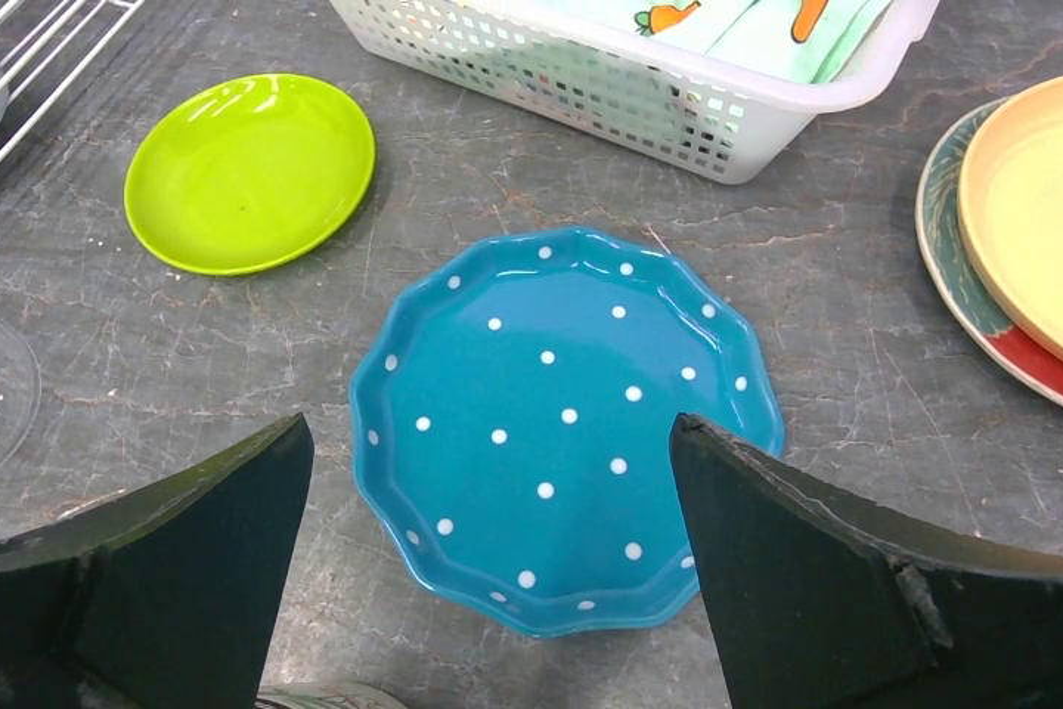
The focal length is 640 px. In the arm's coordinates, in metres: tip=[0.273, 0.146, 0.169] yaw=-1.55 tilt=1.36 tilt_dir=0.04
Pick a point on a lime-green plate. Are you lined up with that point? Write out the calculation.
Lime-green plate: at (248, 176)
Where the gripper would land if lowered vertically: (513, 546)
Gap right in the image ≈ -0.160 m
Gap up in the image ≈ 0.222 m
Image right, in the arm's axes = (cos(yaw), sin(yaw)) = (cos(-1.55), sin(-1.55)) = (0.021, -1.000)
Image up, in the arm's axes = (-sin(yaw), cos(yaw)) = (1.000, 0.021)
Move = gap right × image right + gap up × image up = -0.160 × (0.021, -1.000) + 0.222 × (1.000, 0.021) = (0.219, 0.165) m
Goal = tip + move = (0.273, 0.146) + (0.219, 0.165) = (0.492, 0.311) m
Distance to move = √(0.219² + 0.165²) = 0.274 m
Lined up (within 0.02 m)? 0.274 ≥ 0.02, so no
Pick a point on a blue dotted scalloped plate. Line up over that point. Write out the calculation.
Blue dotted scalloped plate: at (561, 338)
Where the gripper would land if lowered vertically: (513, 546)
Gap right in the image ≈ 0.025 m
Gap up in the image ≈ 0.102 m
Image right, in the arm's axes = (cos(yaw), sin(yaw)) = (cos(-1.55), sin(-1.55)) = (0.021, -1.000)
Image up, in the arm's axes = (-sin(yaw), cos(yaw)) = (1.000, 0.021)
Move = gap right × image right + gap up × image up = 0.025 × (0.021, -1.000) + 0.102 × (1.000, 0.021) = (0.103, -0.023) m
Goal = tip + move = (0.273, 0.146) + (0.103, -0.023) = (0.376, 0.123) m
Distance to move = √(0.103² + (-0.023)²) = 0.106 m
Lined up before moving (within 0.02 m)? 0.106 ≥ 0.02, so no
